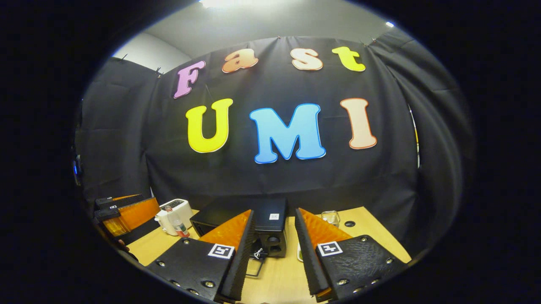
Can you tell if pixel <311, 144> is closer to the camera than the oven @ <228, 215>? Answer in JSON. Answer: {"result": false}
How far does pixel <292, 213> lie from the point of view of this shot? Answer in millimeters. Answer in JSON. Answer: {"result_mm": 654}
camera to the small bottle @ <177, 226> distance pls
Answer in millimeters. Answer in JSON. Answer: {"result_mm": 391}
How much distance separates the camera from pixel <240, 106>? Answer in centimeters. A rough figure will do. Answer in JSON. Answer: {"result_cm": 63}
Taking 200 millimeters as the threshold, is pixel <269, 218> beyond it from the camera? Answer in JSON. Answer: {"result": true}
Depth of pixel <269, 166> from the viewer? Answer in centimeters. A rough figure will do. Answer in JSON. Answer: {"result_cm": 65}
